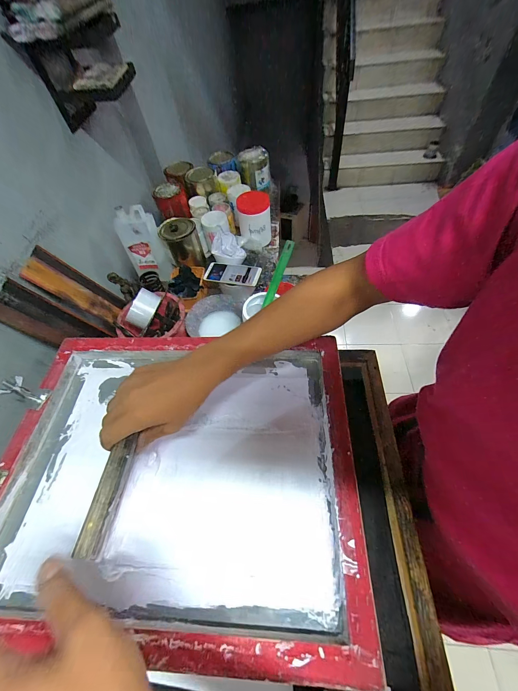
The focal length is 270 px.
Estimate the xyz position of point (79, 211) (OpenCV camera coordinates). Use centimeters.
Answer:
(-49.1, -36.8, 74.1)

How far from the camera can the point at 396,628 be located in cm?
30.3

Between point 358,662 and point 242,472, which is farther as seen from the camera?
point 242,472

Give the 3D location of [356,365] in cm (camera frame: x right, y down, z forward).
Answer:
(17.3, 3.6, 48.0)

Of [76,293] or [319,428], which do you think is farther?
[76,293]

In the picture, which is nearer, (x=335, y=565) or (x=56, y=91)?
(x=335, y=565)

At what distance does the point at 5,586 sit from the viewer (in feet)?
1.099

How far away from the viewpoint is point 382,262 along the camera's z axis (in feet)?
0.951

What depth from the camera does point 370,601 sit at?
0.289 meters

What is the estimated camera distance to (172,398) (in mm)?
301

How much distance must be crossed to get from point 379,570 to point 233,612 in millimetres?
183

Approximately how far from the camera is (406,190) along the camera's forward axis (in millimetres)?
2292

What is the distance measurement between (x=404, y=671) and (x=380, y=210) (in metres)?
2.670

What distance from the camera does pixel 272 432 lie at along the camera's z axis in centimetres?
42.2

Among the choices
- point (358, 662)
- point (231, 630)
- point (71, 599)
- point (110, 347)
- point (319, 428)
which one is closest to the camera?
point (71, 599)

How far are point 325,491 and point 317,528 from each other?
4.6cm

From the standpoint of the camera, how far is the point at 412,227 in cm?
26.9

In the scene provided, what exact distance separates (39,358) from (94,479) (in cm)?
34.7

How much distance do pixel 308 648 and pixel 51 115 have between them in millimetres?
1084

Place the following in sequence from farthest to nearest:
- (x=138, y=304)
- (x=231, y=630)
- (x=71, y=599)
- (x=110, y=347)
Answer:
(x=138, y=304) → (x=110, y=347) → (x=231, y=630) → (x=71, y=599)

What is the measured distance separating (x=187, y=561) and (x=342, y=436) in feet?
0.839

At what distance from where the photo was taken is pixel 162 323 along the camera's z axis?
645 millimetres

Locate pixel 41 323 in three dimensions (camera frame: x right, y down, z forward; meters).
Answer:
(-0.434, -0.045, 0.540)
